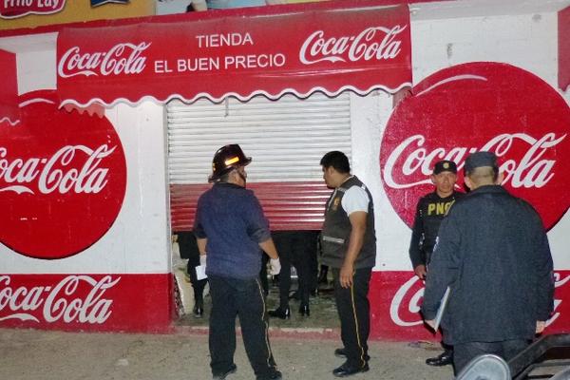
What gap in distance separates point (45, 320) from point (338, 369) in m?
3.46

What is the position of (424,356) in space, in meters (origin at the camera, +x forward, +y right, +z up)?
(5.22, 1.32, -1.58)

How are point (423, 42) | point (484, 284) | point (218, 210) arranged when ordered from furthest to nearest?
point (423, 42) → point (218, 210) → point (484, 284)

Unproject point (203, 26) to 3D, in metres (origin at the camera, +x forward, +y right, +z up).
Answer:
(5.04, -0.74, 1.50)

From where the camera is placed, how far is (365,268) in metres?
4.73

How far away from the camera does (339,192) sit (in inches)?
185

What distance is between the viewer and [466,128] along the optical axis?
539 centimetres

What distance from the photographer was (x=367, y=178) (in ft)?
18.3

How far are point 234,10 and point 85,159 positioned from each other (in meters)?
2.27

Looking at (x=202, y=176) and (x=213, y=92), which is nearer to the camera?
(x=213, y=92)

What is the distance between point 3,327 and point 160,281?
1993 mm

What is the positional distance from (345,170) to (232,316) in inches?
62.2

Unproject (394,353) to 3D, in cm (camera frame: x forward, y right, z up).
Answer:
(529, 105, -158)

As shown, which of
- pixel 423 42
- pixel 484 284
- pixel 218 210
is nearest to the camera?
pixel 484 284

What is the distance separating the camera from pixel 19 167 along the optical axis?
613 centimetres

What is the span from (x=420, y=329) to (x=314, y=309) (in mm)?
1545

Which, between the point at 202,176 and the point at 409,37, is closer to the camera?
the point at 409,37

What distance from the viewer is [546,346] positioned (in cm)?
238

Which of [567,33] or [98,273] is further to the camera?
[98,273]

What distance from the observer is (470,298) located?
323cm

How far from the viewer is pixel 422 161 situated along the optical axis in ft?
17.9

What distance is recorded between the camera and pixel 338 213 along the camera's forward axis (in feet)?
15.4

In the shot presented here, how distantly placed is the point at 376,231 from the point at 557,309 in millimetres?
1882
